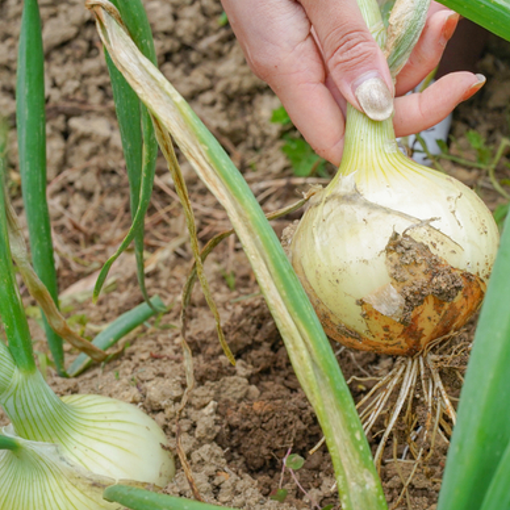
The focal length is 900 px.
Q: Would you say the harvested onion @ (393,247) is wider than 8.3 inches?
1: No
2: Yes
A: 1
